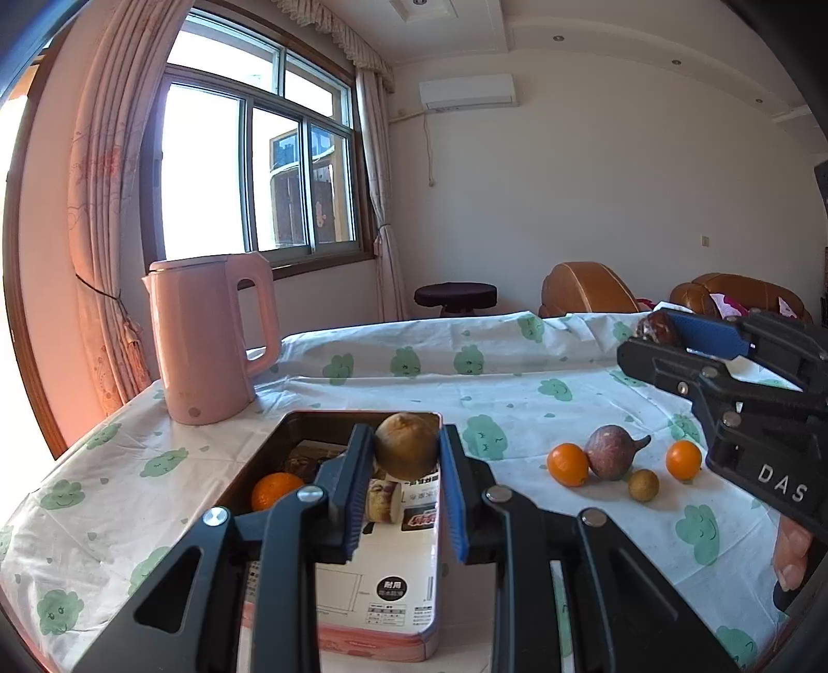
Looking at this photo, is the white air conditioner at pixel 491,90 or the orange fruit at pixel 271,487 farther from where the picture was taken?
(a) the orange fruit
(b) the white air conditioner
(b) the white air conditioner

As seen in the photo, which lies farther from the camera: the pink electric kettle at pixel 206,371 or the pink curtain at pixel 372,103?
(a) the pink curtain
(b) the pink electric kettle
(a) the pink curtain

